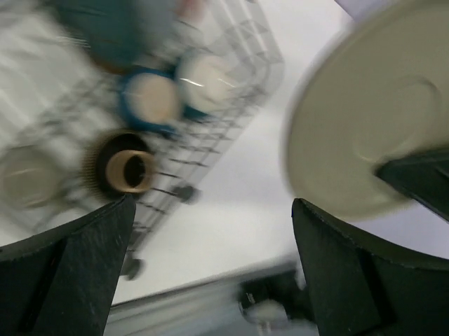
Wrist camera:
Tell me which way, left or right, the TCP should go for the dish rack seen at (58, 99). Use a full sentence.
Relative to the end effector, the dish rack seen at (58, 99) falls on the left.
How far ahead, along the approach direction, is the dish rack seen at (58, 99) from the gripper fingers? Use a full sentence.
Along where the gripper points, the separation between its tips and the dish rack seen at (58, 99) is 20.2 centimetres.
